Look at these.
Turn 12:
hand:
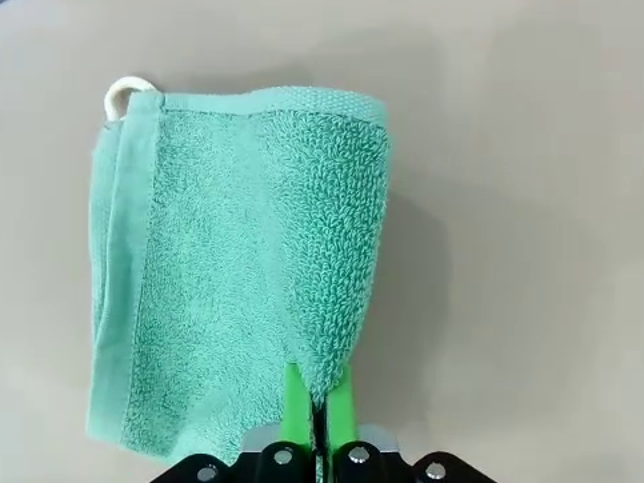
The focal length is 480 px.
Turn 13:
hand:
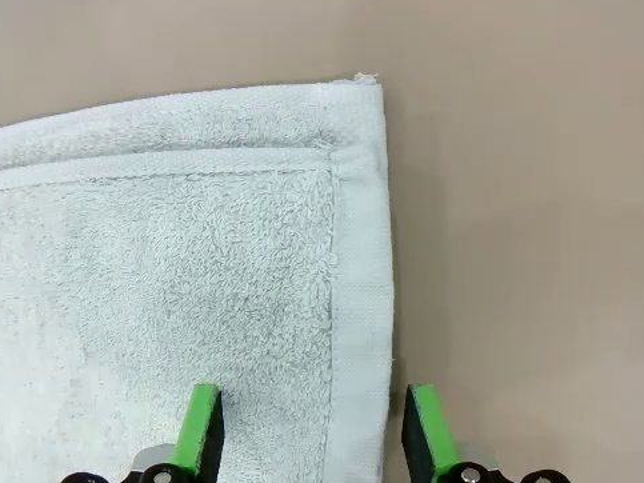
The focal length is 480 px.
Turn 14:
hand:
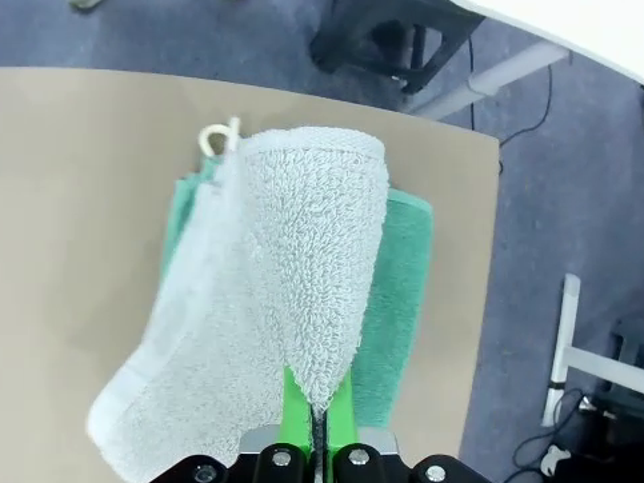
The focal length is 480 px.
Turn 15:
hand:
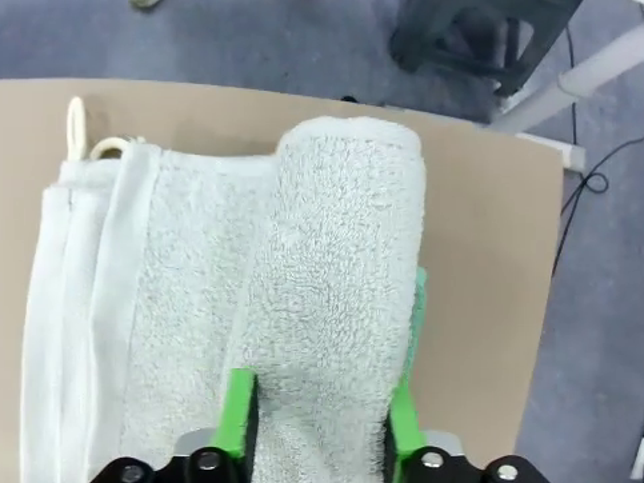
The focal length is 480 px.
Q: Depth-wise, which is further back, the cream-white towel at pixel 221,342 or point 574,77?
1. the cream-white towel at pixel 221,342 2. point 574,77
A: 2
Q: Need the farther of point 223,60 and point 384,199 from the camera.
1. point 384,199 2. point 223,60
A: 2
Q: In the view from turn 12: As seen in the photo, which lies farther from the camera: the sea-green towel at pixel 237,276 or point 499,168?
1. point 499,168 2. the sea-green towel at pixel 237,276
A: 1
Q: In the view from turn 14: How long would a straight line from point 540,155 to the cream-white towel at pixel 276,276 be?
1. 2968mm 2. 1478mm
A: 2
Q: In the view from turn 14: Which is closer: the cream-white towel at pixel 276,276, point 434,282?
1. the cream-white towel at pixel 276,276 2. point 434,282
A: 1
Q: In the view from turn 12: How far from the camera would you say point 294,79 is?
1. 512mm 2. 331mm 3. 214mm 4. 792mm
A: 3
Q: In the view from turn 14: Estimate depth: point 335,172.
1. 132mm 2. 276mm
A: 1
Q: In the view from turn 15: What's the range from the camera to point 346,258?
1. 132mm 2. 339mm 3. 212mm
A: 1
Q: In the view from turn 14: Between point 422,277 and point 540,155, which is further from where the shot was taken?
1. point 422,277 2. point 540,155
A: 2
